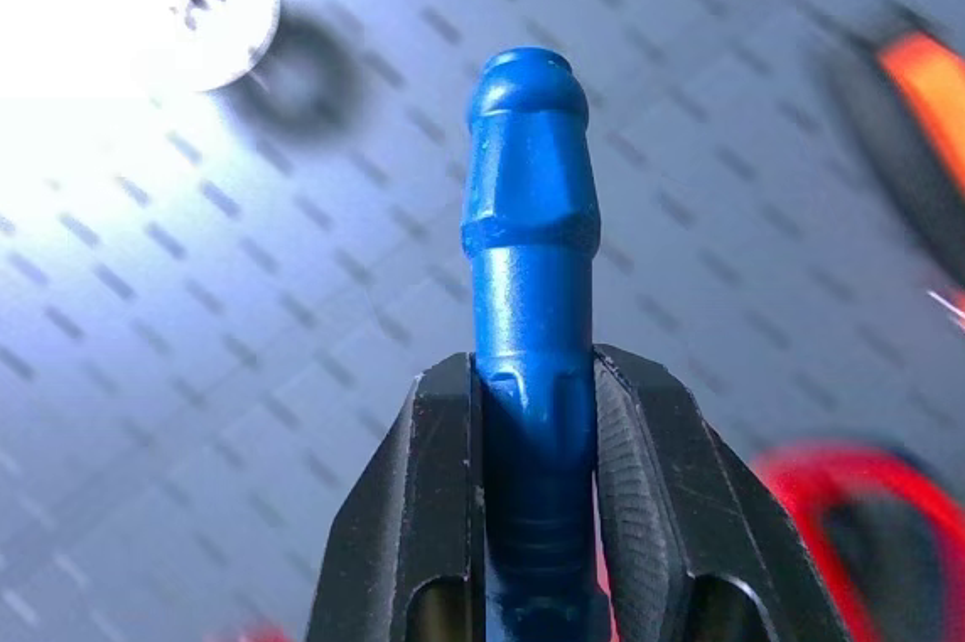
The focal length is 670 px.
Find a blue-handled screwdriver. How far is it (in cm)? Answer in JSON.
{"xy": [527, 243], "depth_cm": 9.5}
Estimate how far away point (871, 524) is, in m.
0.229
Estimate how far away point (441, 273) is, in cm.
25.2
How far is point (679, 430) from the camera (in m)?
0.074
